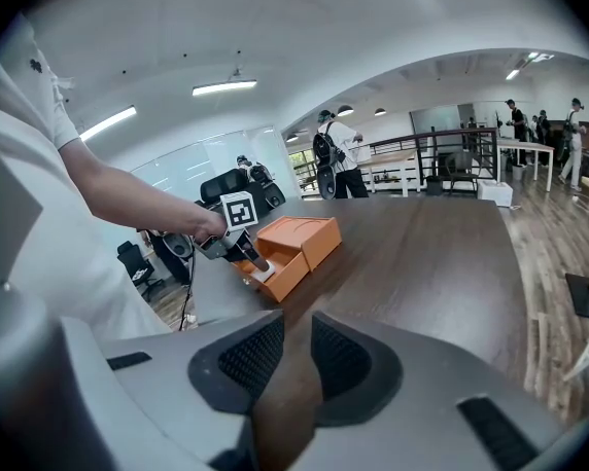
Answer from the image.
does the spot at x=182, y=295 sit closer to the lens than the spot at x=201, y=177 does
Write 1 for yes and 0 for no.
1
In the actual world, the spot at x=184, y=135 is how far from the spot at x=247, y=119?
~1.70 meters
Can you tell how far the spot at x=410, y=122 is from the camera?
~3.31 meters
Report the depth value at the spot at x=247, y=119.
~3.59 meters
